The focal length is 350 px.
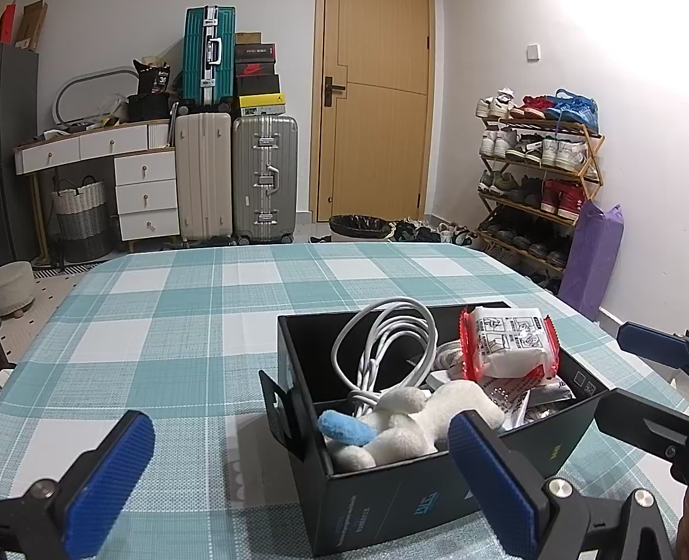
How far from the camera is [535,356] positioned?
17.4 cm

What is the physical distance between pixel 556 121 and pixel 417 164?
1470mm

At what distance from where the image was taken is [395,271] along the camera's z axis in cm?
51.1

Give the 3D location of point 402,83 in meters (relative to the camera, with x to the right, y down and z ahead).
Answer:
(0.472, -1.468, 2.328)

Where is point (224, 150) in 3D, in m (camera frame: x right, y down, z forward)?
(-0.612, -0.694, 1.689)

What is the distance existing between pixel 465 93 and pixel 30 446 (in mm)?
2715

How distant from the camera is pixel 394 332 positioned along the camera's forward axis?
224mm

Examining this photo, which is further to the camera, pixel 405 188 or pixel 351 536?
pixel 405 188

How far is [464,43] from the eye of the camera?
2.024 metres

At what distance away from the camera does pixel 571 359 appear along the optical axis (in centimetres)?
19.1

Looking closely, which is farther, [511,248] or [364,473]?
[511,248]

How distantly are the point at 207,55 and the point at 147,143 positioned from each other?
57.0 centimetres

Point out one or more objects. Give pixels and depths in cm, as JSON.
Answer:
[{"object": "white plush toy", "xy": [410, 423], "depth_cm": 13.5}]

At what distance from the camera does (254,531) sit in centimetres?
14.2

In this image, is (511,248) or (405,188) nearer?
(511,248)

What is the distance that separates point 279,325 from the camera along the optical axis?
7.95 inches

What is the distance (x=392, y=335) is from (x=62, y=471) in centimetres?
23.3

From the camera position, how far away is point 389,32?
6.966ft
